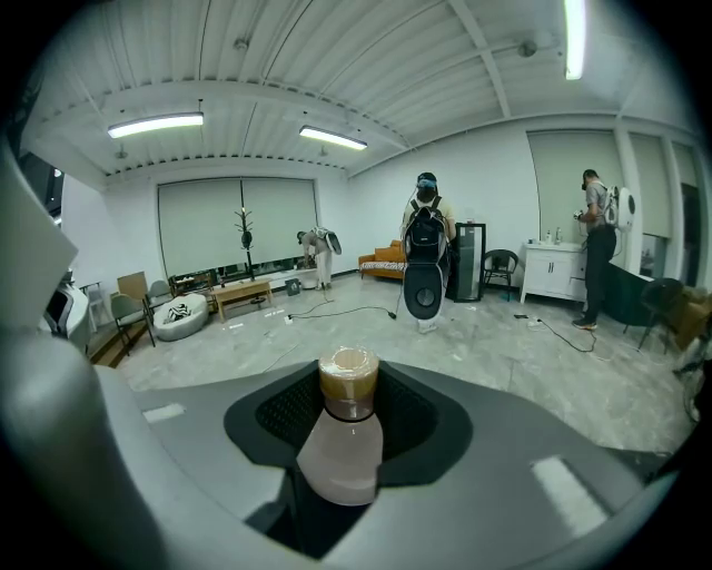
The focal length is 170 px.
In the real scene, the point at (x=296, y=190) and the point at (x=456, y=290) are separated by three hundred eighty-four centimetres, point to point.
Of the pair the point at (x=299, y=144) and the point at (x=456, y=290), the one farther out is the point at (x=299, y=144).
For the point at (x=247, y=192) versus the point at (x=486, y=199), closer to the camera is the point at (x=486, y=199).
Depth-wise, of the point at (x=336, y=290) and the point at (x=356, y=180), the nearer is the point at (x=336, y=290).
From the viewpoint of this photo, the point at (x=296, y=190) is three hundred fifty-six centimetres away.
The real-world distance between the point at (x=356, y=180) and the point at (x=247, y=192) is approximately two hundred sixty-nine centimetres.
